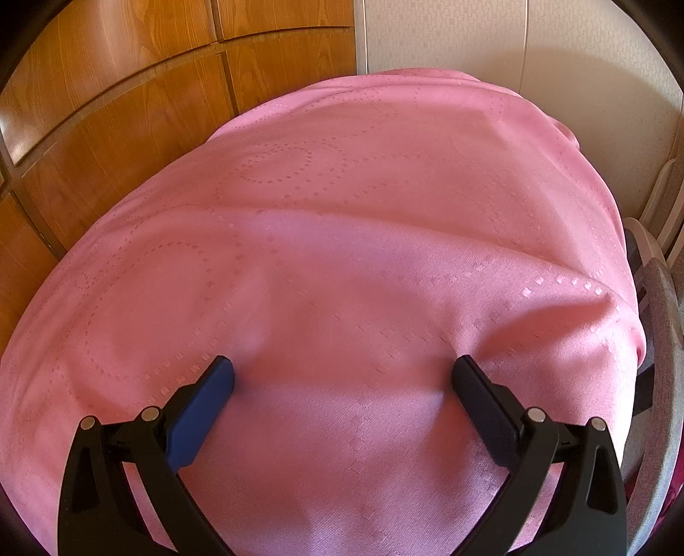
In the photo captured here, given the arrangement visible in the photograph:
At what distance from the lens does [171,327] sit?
0.116 m

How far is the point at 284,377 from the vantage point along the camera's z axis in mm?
97

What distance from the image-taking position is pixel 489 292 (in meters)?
0.103

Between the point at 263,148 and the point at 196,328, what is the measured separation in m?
0.188

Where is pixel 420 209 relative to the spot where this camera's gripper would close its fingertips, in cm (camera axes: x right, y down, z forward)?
(4.4, -8.1, 1.0)

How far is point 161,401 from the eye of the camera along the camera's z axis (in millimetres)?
94

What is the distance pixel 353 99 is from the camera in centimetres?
27.5

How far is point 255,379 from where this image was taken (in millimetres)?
98

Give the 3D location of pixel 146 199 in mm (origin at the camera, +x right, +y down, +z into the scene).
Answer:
(-216, -98, 222)

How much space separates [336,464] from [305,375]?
0.118ft

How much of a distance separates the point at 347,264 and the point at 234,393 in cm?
7.7

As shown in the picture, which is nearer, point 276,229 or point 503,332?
point 503,332

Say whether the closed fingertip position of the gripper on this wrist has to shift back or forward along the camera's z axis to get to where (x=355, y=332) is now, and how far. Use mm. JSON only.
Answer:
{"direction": "back", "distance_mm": 25}

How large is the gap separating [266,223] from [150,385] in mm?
110

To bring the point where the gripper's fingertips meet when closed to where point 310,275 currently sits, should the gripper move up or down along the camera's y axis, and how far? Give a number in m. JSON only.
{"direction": "up", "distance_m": 0.042}

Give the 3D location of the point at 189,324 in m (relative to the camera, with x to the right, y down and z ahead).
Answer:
(-0.076, 0.018, 0.116)

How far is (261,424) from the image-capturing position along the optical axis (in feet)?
0.285

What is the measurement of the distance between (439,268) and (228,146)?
0.273m

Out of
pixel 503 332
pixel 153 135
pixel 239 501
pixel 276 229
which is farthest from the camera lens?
pixel 153 135

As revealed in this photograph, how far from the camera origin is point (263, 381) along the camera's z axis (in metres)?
0.097

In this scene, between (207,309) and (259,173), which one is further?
(259,173)

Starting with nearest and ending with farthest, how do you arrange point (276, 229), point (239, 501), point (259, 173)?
point (239, 501) < point (276, 229) < point (259, 173)

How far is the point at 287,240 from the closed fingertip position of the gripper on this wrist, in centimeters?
6.8

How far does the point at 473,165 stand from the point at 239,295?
17.8 cm

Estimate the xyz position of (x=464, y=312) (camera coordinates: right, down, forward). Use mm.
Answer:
(52, 11, 102)

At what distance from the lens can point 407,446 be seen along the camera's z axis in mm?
78

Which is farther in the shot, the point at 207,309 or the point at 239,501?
the point at 207,309
